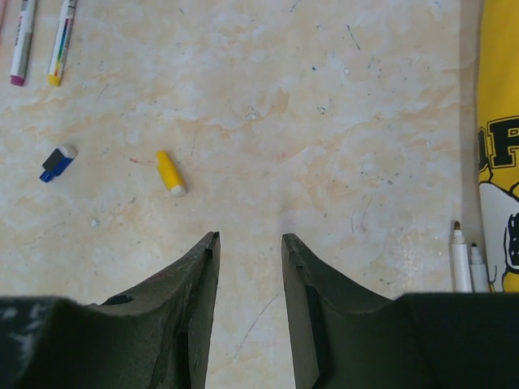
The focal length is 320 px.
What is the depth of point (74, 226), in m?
0.291
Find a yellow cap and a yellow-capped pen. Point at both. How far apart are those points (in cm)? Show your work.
Yellow cap: at (54, 80), depth ≈ 29.6 cm
Yellow-capped pen: at (172, 178), depth ≈ 26.1 cm
Difference in the image plane ≈ 15.4 cm
Depth difference = 29.6 - 26.1 = 3.5 cm
Distance = sqrt(difference in the image plane^2 + depth difference^2) = sqrt(15.4^2 + 3.5^2) = 15.8 cm
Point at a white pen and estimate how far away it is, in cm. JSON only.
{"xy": [24, 34], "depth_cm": 30.3}
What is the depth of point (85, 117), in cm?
29.5
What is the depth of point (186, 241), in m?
0.269
